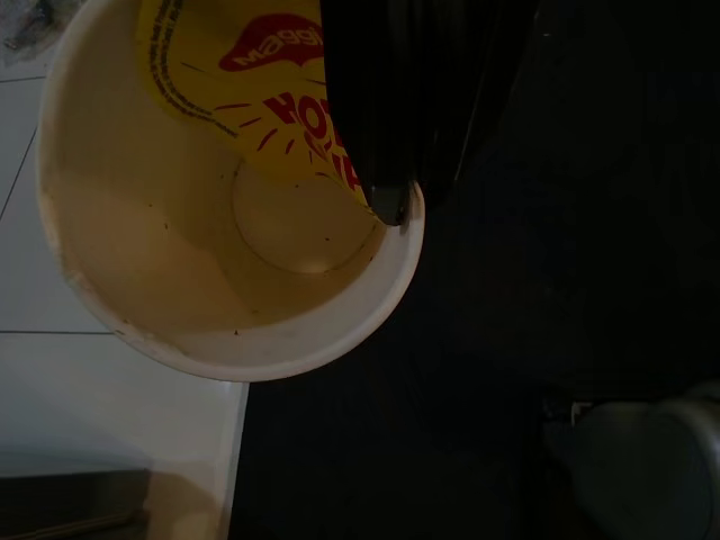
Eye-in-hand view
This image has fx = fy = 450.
Which has the larger distance to the camera, the spot at pixel column 100, row 221 or the spot at pixel column 231, row 140?
spot at pixel column 231, row 140
Distance of the spot at pixel column 272, row 464 from the lens, in centimeters? Number only.
51.6
how far is it the spot at pixel column 100, row 221 to the spot at pixel column 231, row 140
(Unit: centimeters) Number only.
4.8
need distance the spot at pixel column 272, row 464 to the spot at pixel column 249, row 480
(Unit: centimeters) Number only.
3.3
From the camera, how far is the spot at pixel column 180, row 200, in centimeters? Number only.
14.6
In this picture, how far from the camera is the spot at pixel column 249, row 480, in centimeters? Number only.
51.4
what is distance of the spot at pixel column 672, row 440 to the camera
(Unit: centimeters) Number only.
25.7
How far apart, point to point, are the spot at pixel column 180, row 200 and the spot at pixel column 318, row 353, in centimeters? Number only.
8.5
